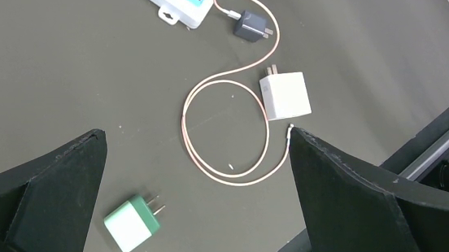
distance from fingertips to the white charger located at (283, 90)? Use mm.
Answer: 285 mm.
find the forward offset of the green plug cube from the fingertips along the tool axis
Use mm.
Answer: 24 mm.
Say whether the arm needs to shift left or right to align with the green plug cube.
Answer: Left.
